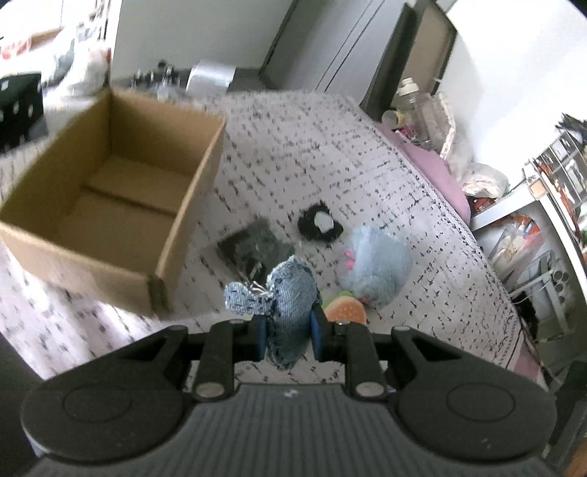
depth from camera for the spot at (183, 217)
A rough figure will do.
Approx. 7 inches
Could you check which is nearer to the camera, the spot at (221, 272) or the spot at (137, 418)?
The spot at (137, 418)
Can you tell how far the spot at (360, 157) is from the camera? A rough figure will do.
Approx. 19 inches
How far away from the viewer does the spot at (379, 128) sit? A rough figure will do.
Approx. 23 inches
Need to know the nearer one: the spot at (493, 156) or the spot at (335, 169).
The spot at (335, 169)
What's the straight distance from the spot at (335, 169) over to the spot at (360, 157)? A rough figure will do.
Approx. 3 inches
